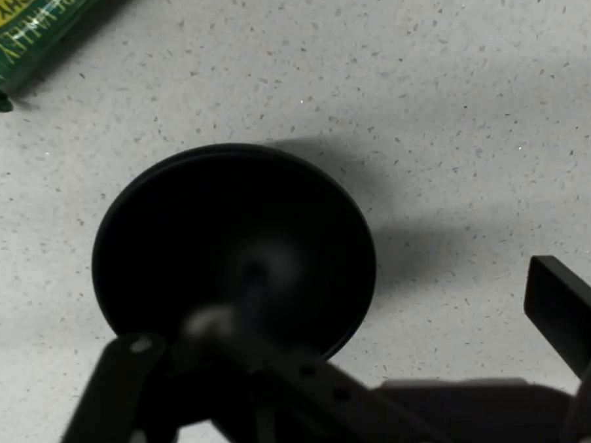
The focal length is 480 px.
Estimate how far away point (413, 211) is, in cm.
27.0
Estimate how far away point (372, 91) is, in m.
0.238
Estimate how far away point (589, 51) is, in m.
0.239
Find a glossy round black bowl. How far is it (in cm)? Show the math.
Pixel: (233, 230)
Edge pixels: (98, 231), (375, 260)
Span in pixels = sqrt((375 - 98)^2 + (260 - 231)^2) = 279 px
Physical span: about 11.6 cm
Distance from the camera = focal length * physical span / span in pixels = 480 * 11.6 / 279 = 20.0 cm
